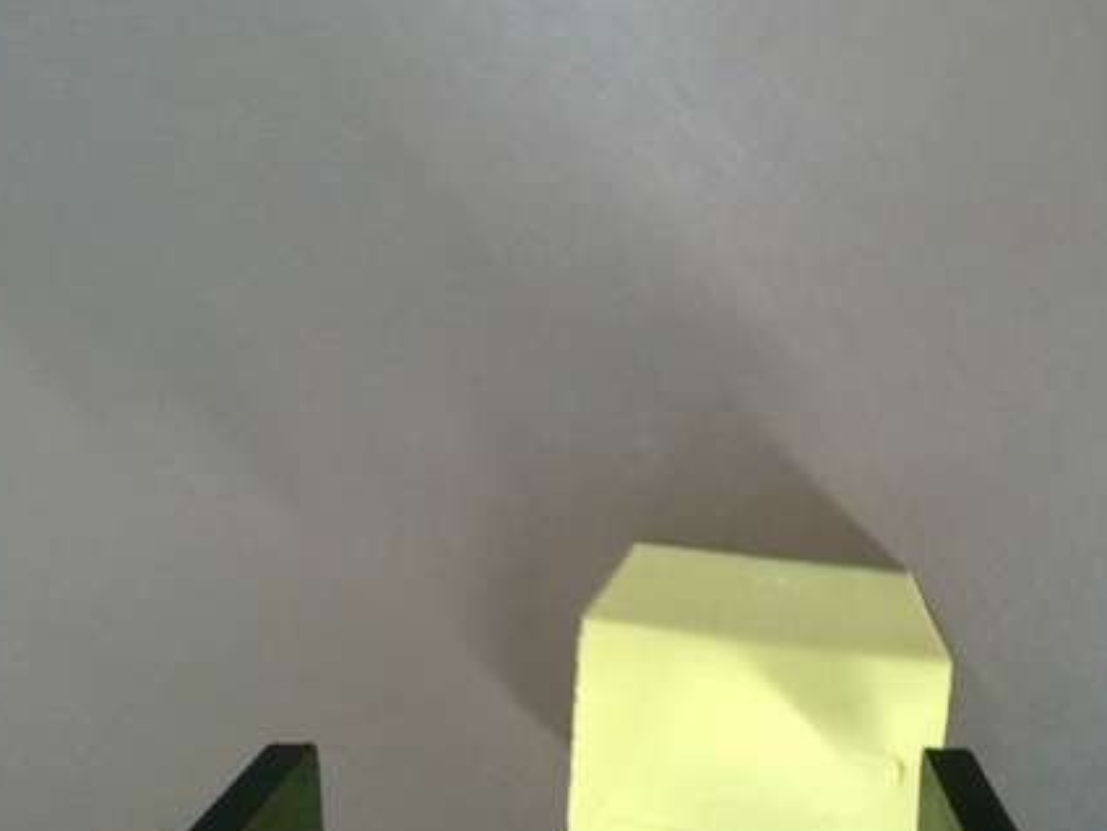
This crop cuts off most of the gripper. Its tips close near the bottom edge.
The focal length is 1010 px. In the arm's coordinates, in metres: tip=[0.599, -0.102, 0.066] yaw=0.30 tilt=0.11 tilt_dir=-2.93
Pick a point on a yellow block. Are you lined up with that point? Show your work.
Yellow block: at (759, 696)
Spot straight below the gripper: (626, 787)
Error right in the picture ≈ 0.023 m
Error up in the picture ≈ 0.016 m
Picture right, in the arm's axes = (cos(yaw), sin(yaw)) = (cos(0.30), sin(0.30)) = (0.955, 0.296)
Picture up, in the arm's axes = (-sin(yaw), cos(yaw)) = (-0.296, 0.955)
Move = error right × picture right + error up × picture up = 0.023 × (0.955, 0.296) + 0.016 × (-0.296, 0.955) = (0.017, 0.022) m
New position = tip + move = (0.599, -0.102) + (0.017, 0.022) = (0.616, -0.080) m
Distance to move = √(0.017² + 0.022²) = 0.028 m
Lined up (within 0.02 m)? 0.028 ≥ 0.02, so no
